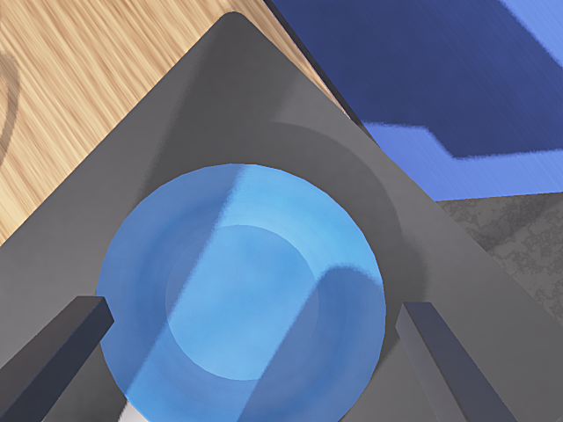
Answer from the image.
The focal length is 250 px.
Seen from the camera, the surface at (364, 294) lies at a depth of 0.20 m.
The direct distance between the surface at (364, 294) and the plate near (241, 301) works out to 0.10 m.
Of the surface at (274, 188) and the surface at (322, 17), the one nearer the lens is the surface at (274, 188).
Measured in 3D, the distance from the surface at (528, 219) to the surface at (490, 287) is 1.08 m.
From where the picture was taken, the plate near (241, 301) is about 0.22 m away.
